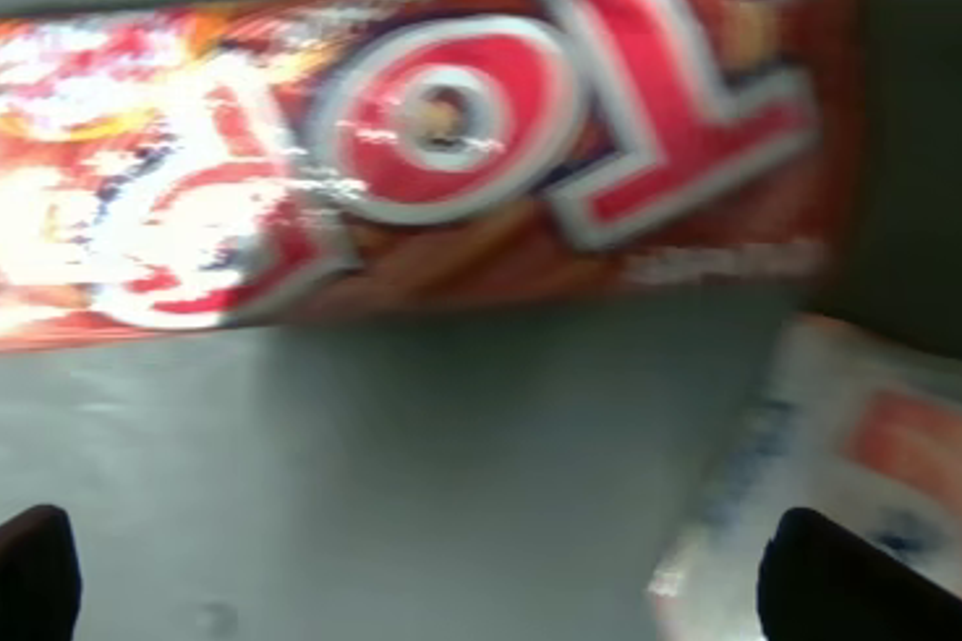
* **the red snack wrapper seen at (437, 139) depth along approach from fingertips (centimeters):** 3
